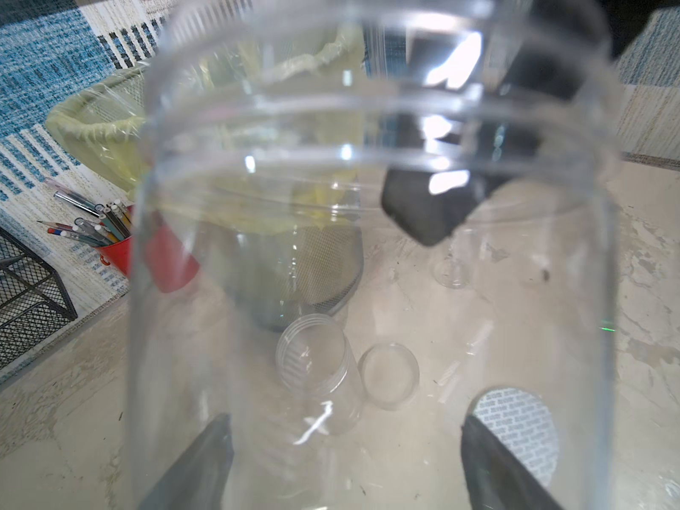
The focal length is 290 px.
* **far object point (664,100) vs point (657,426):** point (664,100)
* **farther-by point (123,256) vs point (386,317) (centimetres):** 7
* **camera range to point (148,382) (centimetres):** 36
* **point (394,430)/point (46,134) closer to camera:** point (394,430)
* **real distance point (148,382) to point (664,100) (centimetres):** 88
